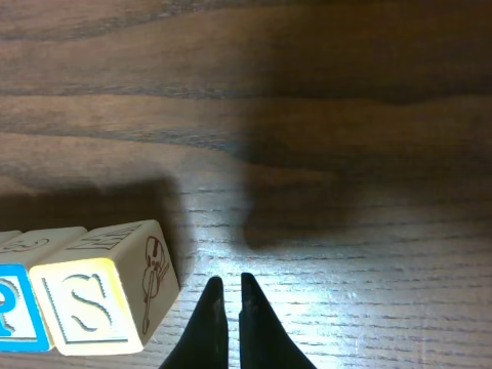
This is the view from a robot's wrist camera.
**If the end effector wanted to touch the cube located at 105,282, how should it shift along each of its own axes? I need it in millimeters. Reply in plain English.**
To get to the cube located at 105,282: 32 millimeters left, 9 millimeters up and 1 millimeter back.

